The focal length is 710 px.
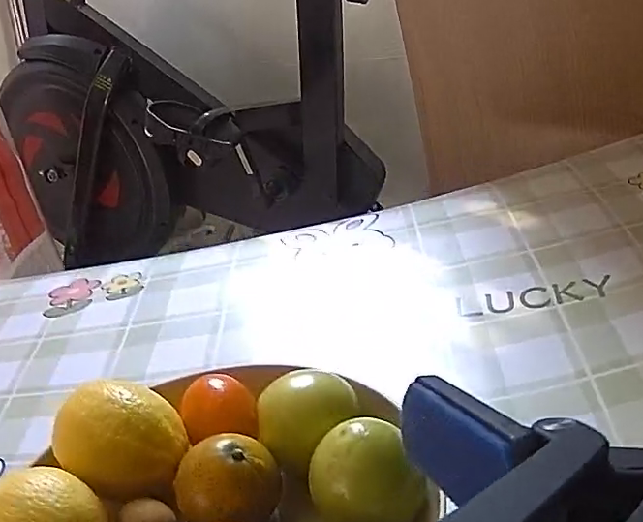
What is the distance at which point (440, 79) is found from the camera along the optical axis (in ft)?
2.022

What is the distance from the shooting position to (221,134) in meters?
0.975

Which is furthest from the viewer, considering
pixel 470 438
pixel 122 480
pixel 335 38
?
pixel 335 38

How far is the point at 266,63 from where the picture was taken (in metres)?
1.422

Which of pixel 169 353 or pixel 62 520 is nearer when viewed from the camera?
pixel 62 520

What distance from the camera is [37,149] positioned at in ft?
4.446

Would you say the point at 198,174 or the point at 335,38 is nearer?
the point at 335,38

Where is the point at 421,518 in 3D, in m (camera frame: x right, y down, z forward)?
(0.041, 0.098, 0.264)

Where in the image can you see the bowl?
[373,403]

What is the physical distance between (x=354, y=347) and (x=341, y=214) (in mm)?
776

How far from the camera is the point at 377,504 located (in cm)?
25.7

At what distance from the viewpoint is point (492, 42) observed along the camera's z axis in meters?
0.574

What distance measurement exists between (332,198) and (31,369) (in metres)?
0.753

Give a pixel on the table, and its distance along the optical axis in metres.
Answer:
[610,243], 0.424 metres

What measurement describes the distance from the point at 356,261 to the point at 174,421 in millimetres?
205

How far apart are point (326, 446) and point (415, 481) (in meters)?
0.037

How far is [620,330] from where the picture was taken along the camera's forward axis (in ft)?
1.166

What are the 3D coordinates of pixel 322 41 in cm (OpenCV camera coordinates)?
(0.8, -30.9, 99.6)

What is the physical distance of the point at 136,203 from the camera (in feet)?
4.335
